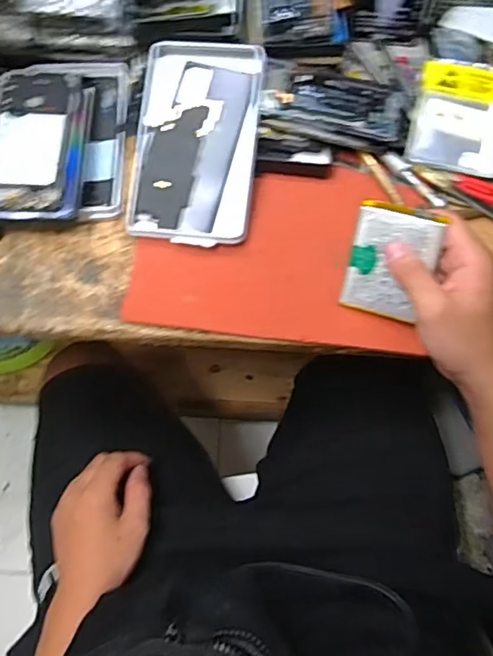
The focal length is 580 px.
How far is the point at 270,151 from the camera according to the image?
0.53 m

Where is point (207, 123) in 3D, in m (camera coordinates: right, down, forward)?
(-0.035, -0.182, 0.505)

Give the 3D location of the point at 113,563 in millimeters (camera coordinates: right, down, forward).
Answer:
(-114, 202, 500)

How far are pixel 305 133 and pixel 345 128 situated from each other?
0.119ft

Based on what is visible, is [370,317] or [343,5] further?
[343,5]

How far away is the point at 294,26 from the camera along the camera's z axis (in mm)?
541

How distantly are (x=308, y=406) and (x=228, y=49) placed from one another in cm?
39.6

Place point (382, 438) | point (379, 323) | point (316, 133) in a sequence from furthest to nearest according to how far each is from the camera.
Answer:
point (382, 438) > point (316, 133) > point (379, 323)

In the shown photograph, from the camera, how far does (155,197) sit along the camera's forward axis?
49.6cm

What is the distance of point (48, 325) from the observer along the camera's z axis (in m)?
0.47

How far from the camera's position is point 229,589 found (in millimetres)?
388

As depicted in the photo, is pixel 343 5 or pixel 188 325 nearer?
pixel 188 325

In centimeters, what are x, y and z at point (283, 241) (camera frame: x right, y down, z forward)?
(3.2, -7.6, 50.2)

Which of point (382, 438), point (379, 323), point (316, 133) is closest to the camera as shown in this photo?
point (379, 323)

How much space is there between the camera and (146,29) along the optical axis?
1.761 feet

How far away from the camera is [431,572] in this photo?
0.55 m

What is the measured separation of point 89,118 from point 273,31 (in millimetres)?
197

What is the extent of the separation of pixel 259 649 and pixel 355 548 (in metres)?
0.26

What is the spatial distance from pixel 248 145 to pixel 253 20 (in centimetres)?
15.9

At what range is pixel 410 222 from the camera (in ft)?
1.42

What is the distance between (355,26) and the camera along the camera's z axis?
0.59 m

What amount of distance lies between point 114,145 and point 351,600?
0.43 metres

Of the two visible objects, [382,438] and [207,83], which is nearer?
[207,83]
